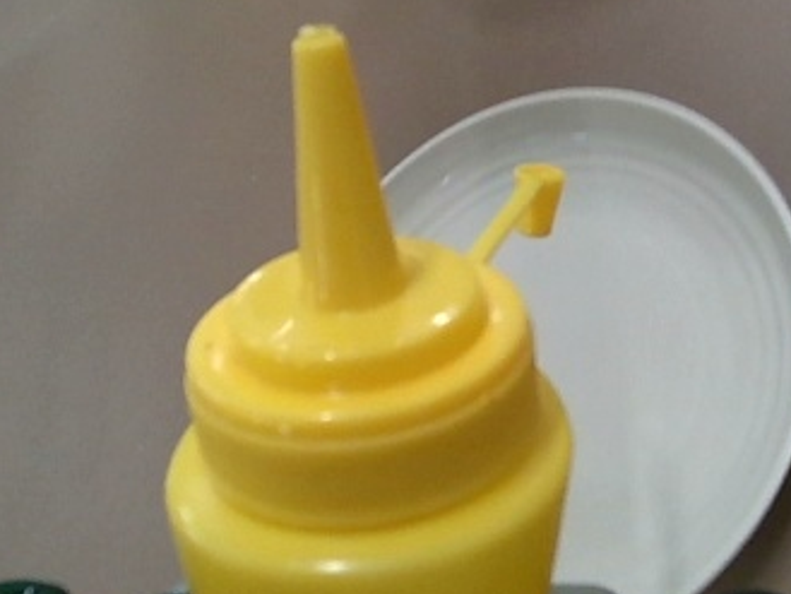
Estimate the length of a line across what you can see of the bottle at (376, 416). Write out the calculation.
Real span: about 4.1 cm
Edges: (186, 387), (571, 447)
Apparent span = sqrt((571 - 186)^2 + (447 - 387)^2) = 390 px
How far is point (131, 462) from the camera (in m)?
0.415
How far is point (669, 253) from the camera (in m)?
0.323
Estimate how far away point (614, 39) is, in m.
0.385
